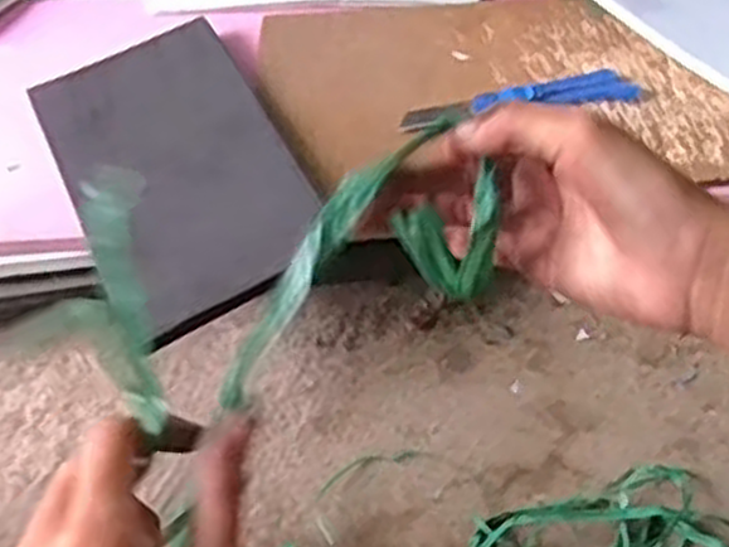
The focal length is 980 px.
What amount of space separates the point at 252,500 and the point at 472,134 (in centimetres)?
45.8

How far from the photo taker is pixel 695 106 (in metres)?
0.752

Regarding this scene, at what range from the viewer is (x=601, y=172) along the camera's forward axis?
0.319m

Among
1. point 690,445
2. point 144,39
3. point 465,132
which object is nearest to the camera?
point 465,132

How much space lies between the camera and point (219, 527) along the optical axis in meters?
0.329

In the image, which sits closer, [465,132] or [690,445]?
[465,132]

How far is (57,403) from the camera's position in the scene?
81.1 cm

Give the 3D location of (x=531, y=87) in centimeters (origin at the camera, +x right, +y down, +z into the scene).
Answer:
(13.5, -15.1, 77.8)

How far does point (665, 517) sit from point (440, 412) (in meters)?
0.185

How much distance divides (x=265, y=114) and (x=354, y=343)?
0.643 ft

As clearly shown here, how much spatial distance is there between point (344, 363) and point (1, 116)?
0.340 meters

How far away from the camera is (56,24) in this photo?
0.911 m

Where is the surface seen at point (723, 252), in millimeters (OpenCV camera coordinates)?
(119, -6, 310)

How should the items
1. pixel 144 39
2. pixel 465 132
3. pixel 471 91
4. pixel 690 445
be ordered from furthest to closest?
pixel 144 39, pixel 471 91, pixel 690 445, pixel 465 132

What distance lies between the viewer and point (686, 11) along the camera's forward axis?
0.767 m

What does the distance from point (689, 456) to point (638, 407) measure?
5.2 centimetres

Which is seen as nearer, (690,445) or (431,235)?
(431,235)

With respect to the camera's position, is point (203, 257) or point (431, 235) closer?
point (431, 235)

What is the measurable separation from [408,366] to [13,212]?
311 mm

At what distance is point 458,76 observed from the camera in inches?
31.67

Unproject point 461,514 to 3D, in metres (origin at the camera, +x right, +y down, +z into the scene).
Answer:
(0.072, 0.171, 0.715)

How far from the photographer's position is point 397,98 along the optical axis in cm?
80.3

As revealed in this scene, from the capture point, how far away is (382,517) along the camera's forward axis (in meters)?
0.723
